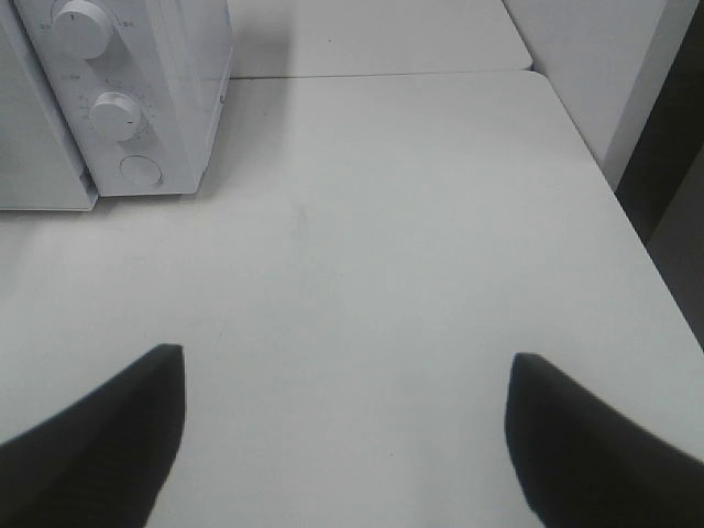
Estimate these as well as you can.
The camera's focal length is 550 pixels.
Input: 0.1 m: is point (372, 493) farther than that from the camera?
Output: yes
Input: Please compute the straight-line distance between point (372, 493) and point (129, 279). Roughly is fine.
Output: ~0.27 m
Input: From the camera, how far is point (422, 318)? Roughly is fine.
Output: ~0.43 m
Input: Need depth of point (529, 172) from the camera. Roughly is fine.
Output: ~0.56 m
